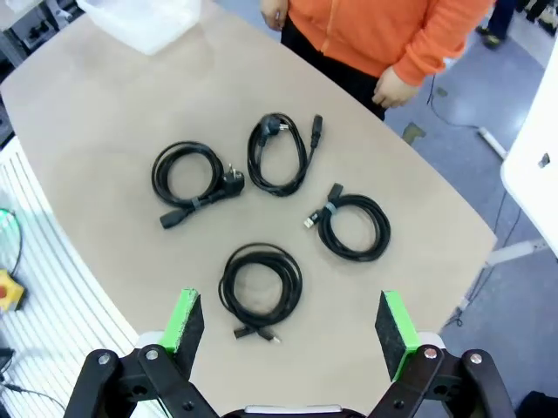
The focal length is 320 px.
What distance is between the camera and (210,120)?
571 millimetres

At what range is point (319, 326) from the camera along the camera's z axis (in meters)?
0.480

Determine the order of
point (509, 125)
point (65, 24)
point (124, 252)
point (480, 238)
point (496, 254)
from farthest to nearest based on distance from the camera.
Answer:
point (509, 125) → point (65, 24) → point (496, 254) → point (480, 238) → point (124, 252)

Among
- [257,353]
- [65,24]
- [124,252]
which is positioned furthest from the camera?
[65,24]

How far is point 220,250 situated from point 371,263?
0.832 ft

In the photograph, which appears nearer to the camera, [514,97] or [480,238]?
[480,238]

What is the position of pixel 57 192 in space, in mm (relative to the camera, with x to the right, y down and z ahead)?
(-440, -48, 516)

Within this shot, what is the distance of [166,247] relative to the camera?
1.644ft

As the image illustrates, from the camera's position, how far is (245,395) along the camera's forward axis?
17.37 inches

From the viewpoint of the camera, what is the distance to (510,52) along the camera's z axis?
2013 millimetres

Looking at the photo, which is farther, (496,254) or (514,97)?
(514,97)

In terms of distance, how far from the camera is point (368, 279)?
504 mm

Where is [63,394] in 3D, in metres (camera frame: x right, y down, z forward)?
(-0.514, 0.425, 0.531)

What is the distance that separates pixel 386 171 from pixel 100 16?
2.343 feet

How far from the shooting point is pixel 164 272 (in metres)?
0.490

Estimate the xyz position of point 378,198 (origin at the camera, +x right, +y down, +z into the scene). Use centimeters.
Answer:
(17.8, -3.1, 54.5)

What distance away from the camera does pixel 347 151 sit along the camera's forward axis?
0.568m

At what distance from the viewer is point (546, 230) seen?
1.837 feet

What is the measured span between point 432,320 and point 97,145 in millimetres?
713

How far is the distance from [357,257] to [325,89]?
0.347 m

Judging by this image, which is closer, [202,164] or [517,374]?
[202,164]

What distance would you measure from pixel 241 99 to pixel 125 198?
0.291 m

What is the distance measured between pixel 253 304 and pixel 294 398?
169mm
